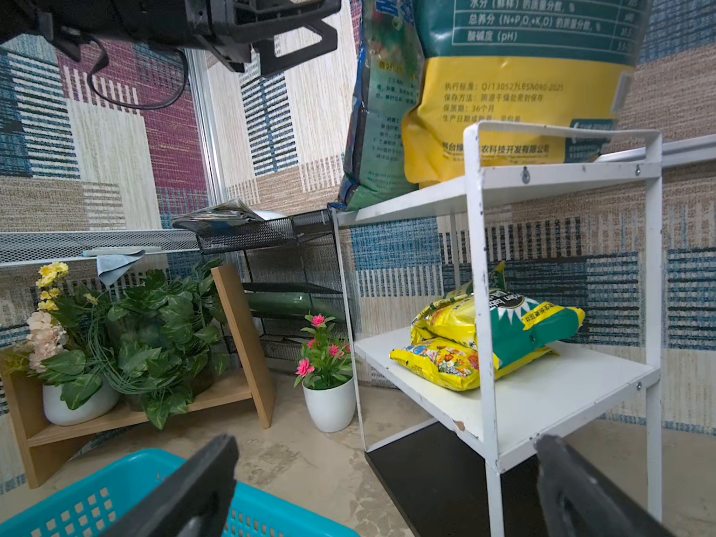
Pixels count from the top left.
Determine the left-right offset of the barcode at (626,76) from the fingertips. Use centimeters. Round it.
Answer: right 18
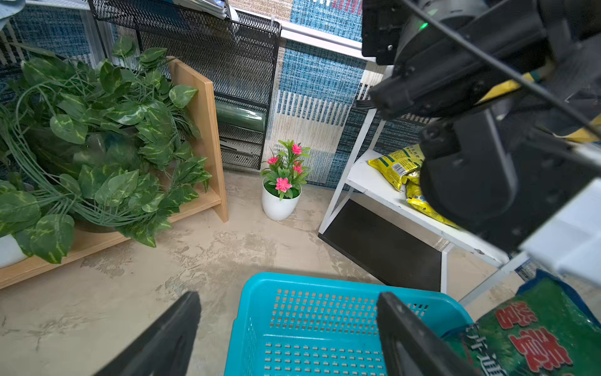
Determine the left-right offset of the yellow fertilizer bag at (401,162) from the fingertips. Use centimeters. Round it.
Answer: right 23
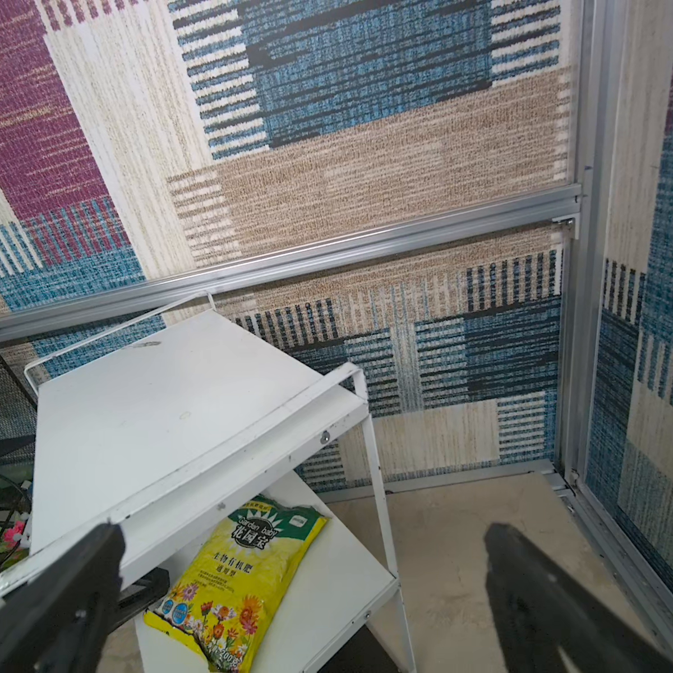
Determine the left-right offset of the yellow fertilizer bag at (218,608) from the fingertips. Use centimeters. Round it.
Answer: left 8
